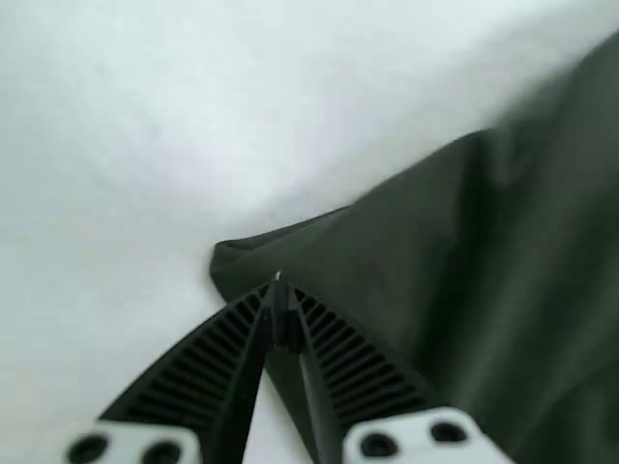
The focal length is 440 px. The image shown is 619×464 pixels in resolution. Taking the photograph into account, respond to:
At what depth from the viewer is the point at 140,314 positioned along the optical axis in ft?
0.567

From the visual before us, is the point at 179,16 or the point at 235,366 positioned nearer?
the point at 235,366

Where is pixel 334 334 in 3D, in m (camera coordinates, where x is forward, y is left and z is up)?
(0.103, -0.008, -0.025)

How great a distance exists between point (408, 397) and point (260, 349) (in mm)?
40

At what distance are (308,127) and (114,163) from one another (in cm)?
6.7

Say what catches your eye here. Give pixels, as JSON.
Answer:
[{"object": "shirt", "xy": [465, 272]}]

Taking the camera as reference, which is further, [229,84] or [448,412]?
[229,84]

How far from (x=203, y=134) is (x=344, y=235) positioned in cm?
5.9

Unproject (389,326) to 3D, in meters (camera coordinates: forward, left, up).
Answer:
(0.158, -0.032, -0.036)

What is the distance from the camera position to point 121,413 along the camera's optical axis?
7.9cm

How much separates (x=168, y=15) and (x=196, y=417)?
0.370ft

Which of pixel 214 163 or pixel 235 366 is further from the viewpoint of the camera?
pixel 214 163

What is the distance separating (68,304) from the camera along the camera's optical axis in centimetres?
17.1

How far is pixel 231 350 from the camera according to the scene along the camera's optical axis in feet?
0.324

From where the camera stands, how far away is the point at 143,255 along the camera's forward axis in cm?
16.4

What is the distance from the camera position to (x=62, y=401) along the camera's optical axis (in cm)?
18.8

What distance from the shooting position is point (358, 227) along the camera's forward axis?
0.494 ft

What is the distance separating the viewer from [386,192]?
149 mm
